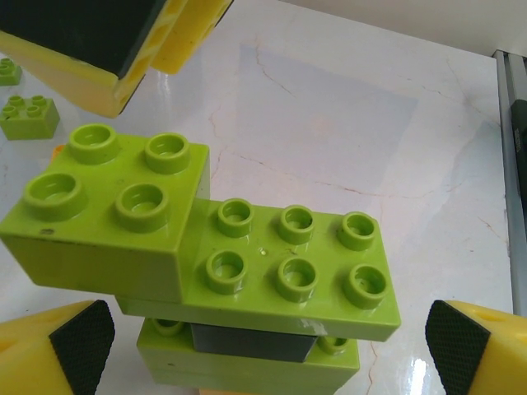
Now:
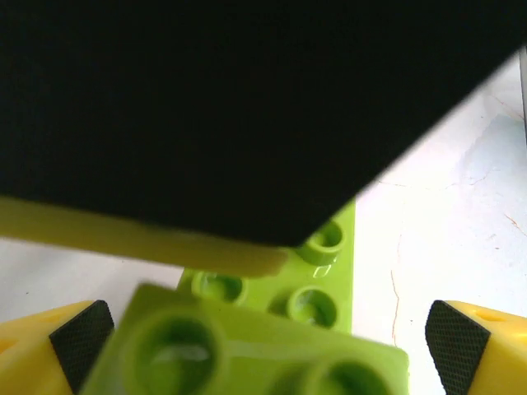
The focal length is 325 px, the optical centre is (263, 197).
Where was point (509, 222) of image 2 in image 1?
[484, 226]
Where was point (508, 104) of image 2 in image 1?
[485, 112]
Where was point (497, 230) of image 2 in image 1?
[472, 233]
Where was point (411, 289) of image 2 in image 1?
hidden
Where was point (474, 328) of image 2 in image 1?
on the gripper
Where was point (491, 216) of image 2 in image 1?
[466, 221]
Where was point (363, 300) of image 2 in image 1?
hidden
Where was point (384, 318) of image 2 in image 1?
hidden
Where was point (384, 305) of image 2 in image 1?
hidden
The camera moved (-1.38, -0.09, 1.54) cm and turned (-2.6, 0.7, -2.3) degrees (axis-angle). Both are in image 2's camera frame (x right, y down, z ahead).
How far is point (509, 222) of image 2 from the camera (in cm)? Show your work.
Match in image 1: (484, 226)
Lens distortion: small
With the camera's turn undone = (484, 226) rotated by (2.6, -0.7, 2.3) degrees = (476, 220)
Disparity in x = 476 - 509 = -33 px
Pixels from centre = 476 - 263 = 213 px
Depth = (focal length * move right - pixels from centre * move ahead) / disparity = (325 * (-1.38) - 213 * 1.54) / (-33) = (-448.5 - 328.02) / (-33) = -776.52 / (-33) = 23.5 cm
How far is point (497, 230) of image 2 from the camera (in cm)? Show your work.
Match in image 1: (472, 233)
Lens distortion: small
With the camera's turn undone = (472, 233) rotated by (2.6, -0.7, 2.3) degrees = (464, 226)
Disparity in x = 464 - 497 = -33 px
Pixels from centre = 464 - 263 = 201 px
Depth = (focal length * move right - pixels from centre * move ahead) / disparity = (325 * (-1.38) - 201 * 1.54) / (-33) = (-448.5 - 309.54) / (-33) = -758.04 / (-33) = 23.0 cm
